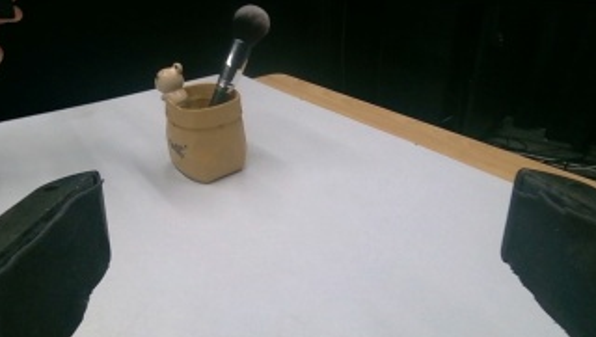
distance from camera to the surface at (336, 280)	0.278 metres
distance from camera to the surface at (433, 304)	0.260 metres
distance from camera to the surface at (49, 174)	0.404 metres
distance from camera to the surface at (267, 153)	0.442 metres
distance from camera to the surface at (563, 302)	0.077 metres
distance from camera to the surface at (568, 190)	0.078 metres
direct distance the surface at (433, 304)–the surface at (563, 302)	0.195 metres
